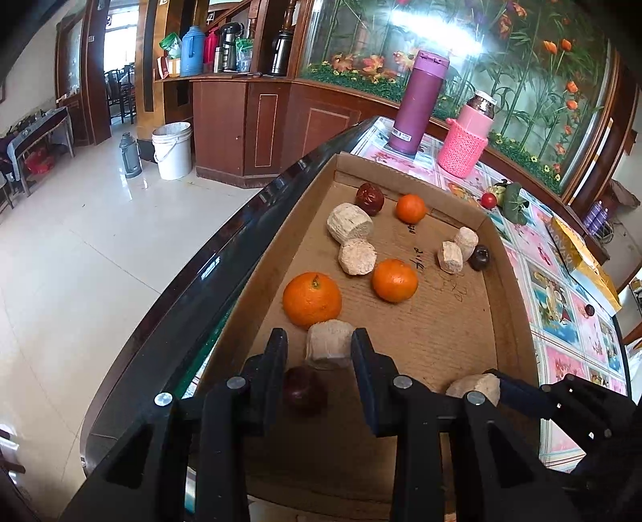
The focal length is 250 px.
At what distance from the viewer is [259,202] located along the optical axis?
243 mm

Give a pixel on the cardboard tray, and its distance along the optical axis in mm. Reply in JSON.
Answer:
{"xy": [441, 341], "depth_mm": 164}

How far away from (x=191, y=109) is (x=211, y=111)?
58.9 centimetres

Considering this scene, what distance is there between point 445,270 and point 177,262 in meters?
1.17

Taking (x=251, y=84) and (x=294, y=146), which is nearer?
(x=251, y=84)

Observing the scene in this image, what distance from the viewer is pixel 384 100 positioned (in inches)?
40.40

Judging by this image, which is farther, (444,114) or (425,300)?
(444,114)

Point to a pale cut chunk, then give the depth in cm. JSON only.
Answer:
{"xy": [329, 349], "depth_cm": 12.2}

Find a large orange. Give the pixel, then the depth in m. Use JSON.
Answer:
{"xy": [312, 299], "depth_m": 0.138}

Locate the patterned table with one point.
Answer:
(562, 304)

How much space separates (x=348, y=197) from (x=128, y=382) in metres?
0.26

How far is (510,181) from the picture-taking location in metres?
0.48

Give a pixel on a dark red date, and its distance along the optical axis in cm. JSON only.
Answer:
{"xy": [303, 392], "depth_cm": 11.6}

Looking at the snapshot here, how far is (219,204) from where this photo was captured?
136.6 centimetres

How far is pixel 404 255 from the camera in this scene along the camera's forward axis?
0.22 meters

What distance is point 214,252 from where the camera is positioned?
0.19 m

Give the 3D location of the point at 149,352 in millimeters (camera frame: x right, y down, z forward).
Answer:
(-108, 52, 123)

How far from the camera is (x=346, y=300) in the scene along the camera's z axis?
174mm

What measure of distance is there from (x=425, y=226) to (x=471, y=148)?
0.27 metres

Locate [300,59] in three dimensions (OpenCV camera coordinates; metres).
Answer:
(-0.109, -1.164, 0.988)

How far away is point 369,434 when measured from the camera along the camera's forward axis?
0.383 feet

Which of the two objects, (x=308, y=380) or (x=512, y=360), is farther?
(x=512, y=360)
